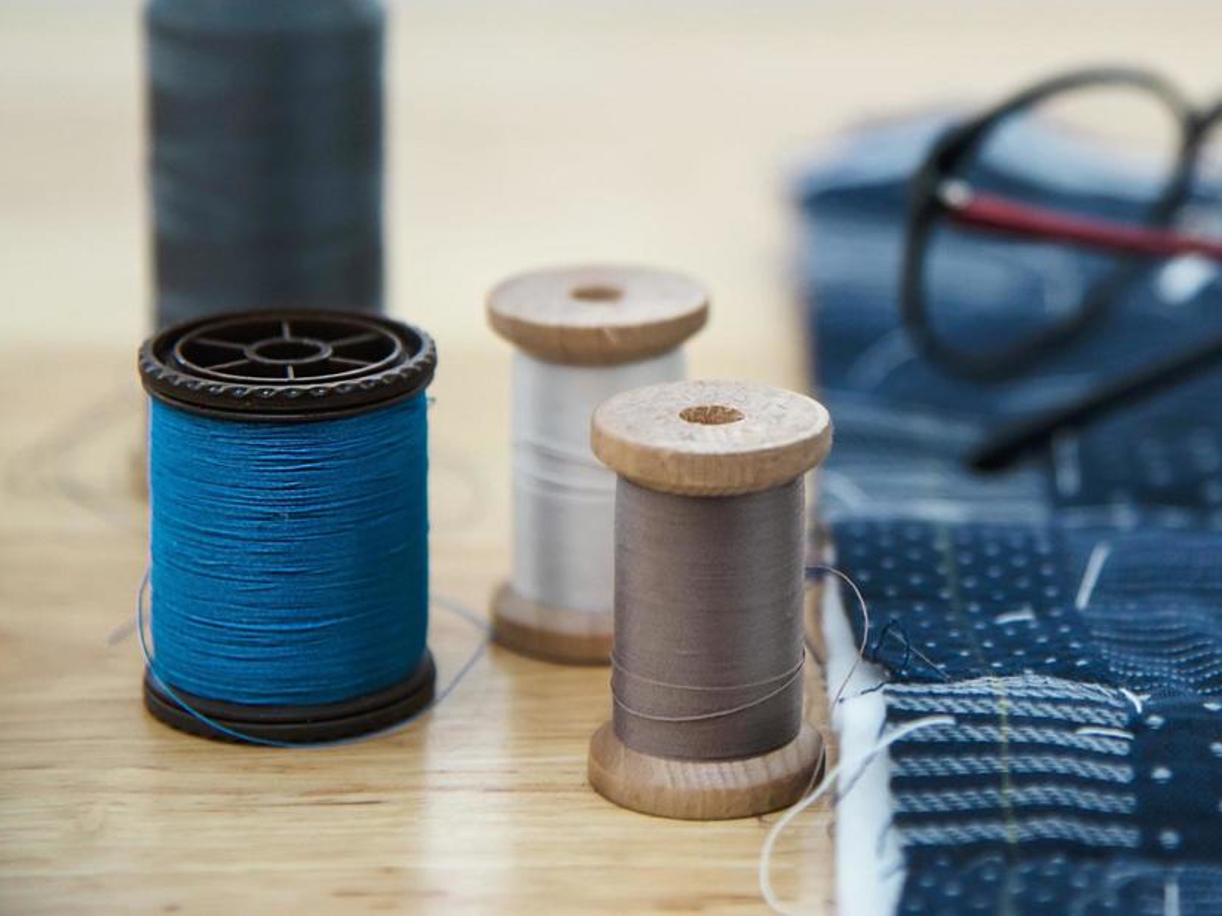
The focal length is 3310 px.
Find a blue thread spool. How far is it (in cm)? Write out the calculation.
Position in the image: (288, 524)
Opposite edges: (288, 743), (293, 311)
Span in the image = sqrt((293 - 288)^2 + (743 - 311)^2) = 432 px
True span: about 5.2 cm
Distance = focal length * true span / span in the image = 3310 * 5.2 / 432 = 39.8 cm
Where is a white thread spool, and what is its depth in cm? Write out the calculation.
Position in the image: (550, 440)
Opposite edges: (542, 658), (603, 266)
Span in the image = sqrt((603 - 542)^2 + (658 - 266)^2) = 397 px
True span: about 5.1 cm
Distance = focal length * true span / span in the image = 3310 * 5.1 / 397 = 42.5 cm
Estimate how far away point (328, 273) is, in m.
0.472
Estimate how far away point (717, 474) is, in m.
0.374
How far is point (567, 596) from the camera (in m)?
0.427
